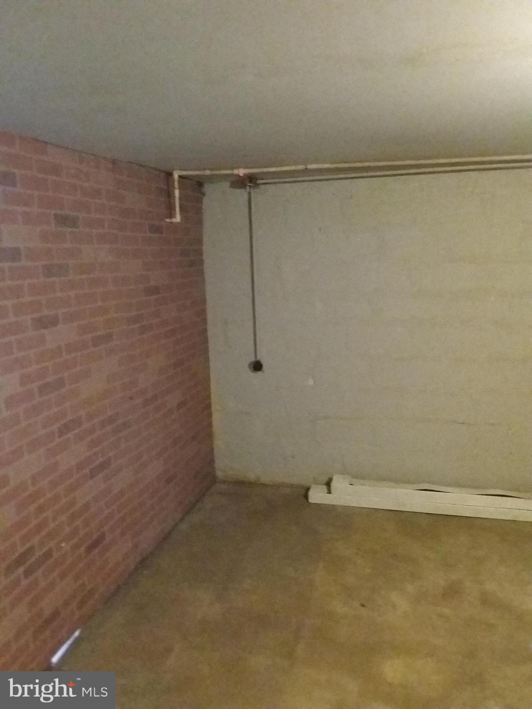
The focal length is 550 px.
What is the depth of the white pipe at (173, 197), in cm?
322.8
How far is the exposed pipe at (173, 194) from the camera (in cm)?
322.8
